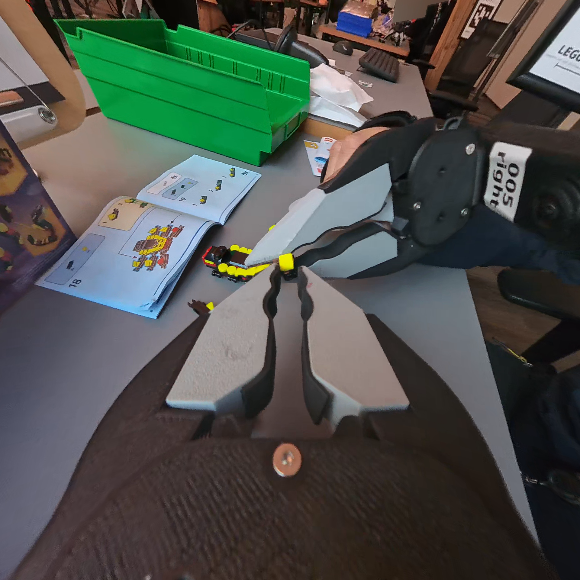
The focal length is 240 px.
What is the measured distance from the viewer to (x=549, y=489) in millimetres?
246

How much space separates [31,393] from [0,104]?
23.0 centimetres

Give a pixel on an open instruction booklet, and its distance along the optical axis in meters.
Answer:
(140,239), 0.219 meters

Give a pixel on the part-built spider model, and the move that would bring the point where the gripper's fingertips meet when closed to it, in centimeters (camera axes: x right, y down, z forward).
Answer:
(227,260), offset (-5.5, -1.1, 6.2)

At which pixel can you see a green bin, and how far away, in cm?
(188,88), 31.0 cm

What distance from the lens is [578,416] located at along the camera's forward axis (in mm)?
255

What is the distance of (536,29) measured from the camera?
3.729 metres

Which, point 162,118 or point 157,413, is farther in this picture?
point 162,118

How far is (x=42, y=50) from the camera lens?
0.743ft

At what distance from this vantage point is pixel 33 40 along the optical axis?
0.220 meters

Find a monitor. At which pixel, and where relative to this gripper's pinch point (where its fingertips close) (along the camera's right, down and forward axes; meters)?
(558, 57), offset (0.499, -0.418, 0.300)

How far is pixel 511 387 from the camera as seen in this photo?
35.4 centimetres

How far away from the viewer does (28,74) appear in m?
0.214

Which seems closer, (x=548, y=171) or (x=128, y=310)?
(x=548, y=171)

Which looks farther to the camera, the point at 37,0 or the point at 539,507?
the point at 37,0

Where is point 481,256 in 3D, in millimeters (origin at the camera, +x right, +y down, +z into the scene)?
(223, -39, 282)

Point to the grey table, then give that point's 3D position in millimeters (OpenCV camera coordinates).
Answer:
[78, 376], at (-135, 55, 155)

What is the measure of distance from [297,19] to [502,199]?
627.2 cm

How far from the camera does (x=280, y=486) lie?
0.151ft

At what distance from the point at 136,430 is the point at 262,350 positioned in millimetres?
37

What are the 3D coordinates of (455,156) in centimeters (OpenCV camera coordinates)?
(9.9, -8.0, 14.5)

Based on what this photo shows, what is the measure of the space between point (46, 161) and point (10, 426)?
0.306 meters
